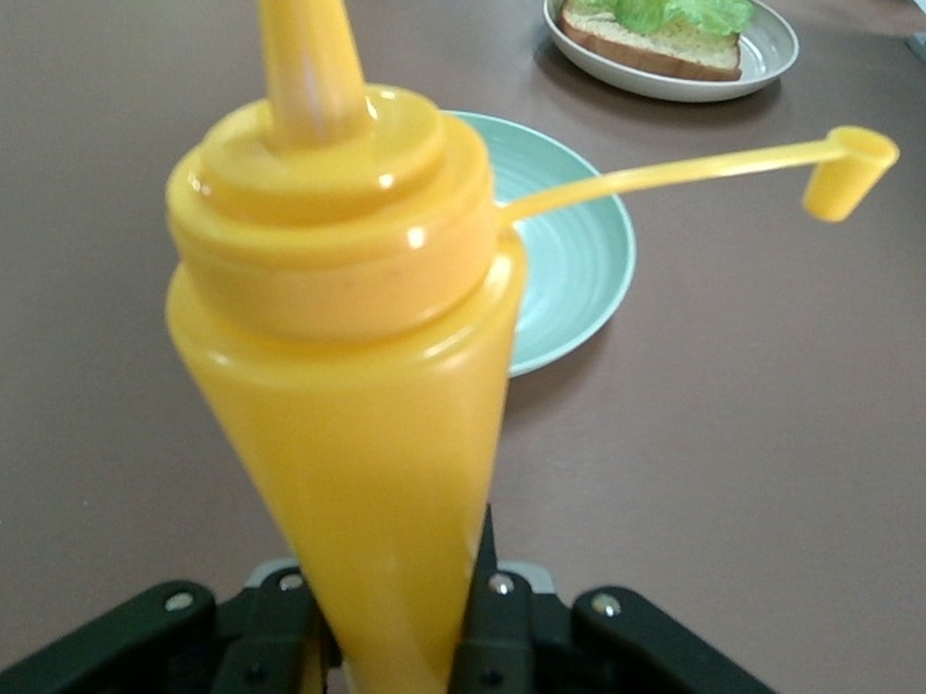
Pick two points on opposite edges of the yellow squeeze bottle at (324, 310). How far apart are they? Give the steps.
Physical size ~ 4.1 cm
Edges: (167, 310), (517, 310)
Size in pixels = 517 - 167 = 350 px
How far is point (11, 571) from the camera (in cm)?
21.9
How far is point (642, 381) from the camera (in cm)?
28.8
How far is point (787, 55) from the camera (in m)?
0.463
